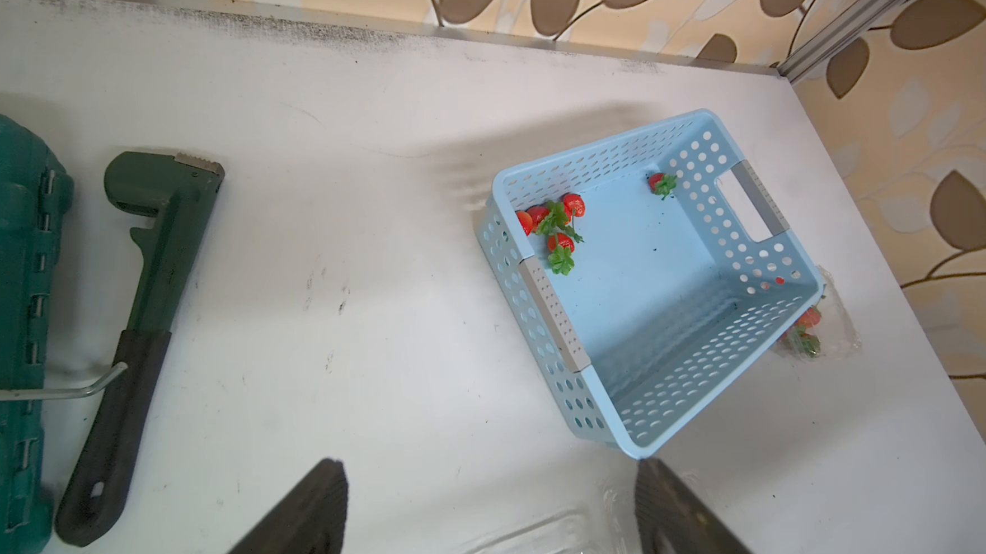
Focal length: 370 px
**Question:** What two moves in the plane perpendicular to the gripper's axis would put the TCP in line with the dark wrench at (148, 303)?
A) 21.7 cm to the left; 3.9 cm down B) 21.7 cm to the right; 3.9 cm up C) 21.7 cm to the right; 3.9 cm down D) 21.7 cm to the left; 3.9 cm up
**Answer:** A) 21.7 cm to the left; 3.9 cm down

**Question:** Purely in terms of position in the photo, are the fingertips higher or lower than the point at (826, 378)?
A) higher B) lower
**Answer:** B) lower

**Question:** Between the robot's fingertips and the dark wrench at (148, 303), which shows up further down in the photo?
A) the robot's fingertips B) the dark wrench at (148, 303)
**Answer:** A) the robot's fingertips

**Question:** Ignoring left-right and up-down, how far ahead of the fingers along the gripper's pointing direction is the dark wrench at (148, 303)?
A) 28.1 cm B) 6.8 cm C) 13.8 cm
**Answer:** C) 13.8 cm

